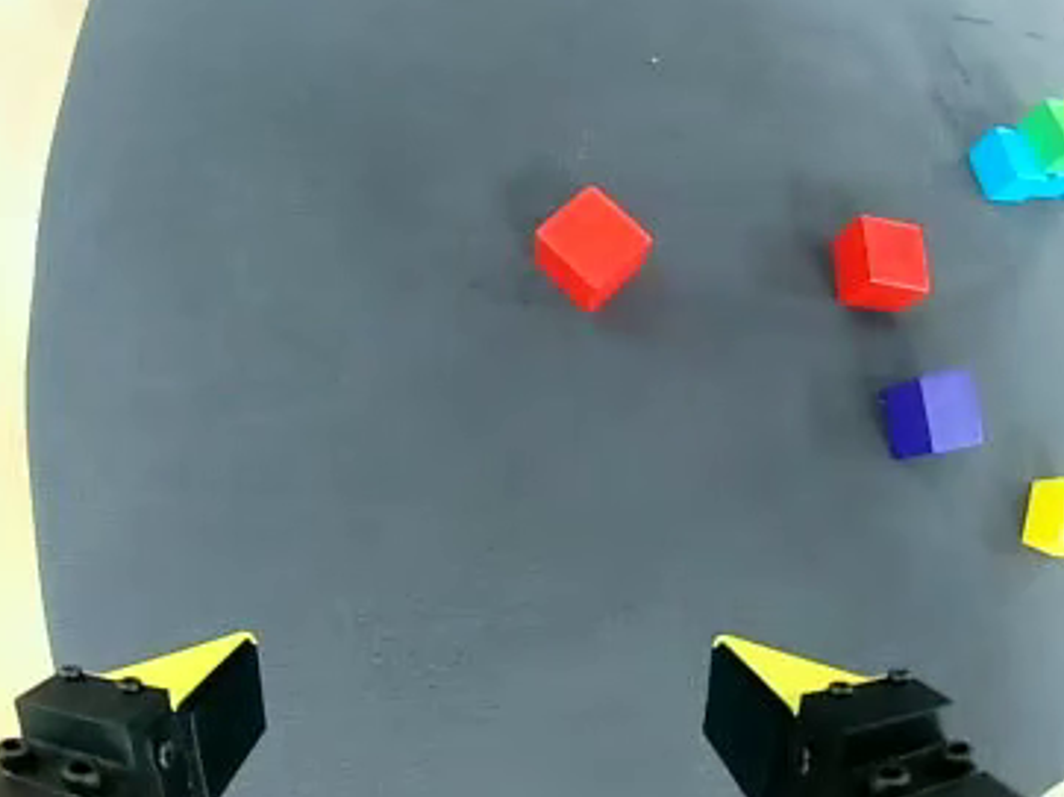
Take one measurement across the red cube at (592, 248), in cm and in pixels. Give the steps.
Physical size ~ 3.3 cm
Endpoints: (557, 213), (624, 280)
Size in the image = sqrt((624 - 557)**2 + (280 - 213)**2) = 95 px
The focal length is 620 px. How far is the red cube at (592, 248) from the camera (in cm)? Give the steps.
Depth = focal length * physical size / size in the image = 620 * 3.3 / 95 = 21.5 cm
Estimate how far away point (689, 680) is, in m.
0.211
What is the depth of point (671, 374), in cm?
22.8
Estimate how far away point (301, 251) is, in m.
0.247
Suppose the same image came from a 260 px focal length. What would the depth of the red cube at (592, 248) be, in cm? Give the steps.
Depth = focal length * physical size / size in the image = 260 * 3.3 / 95 = 9.0 cm
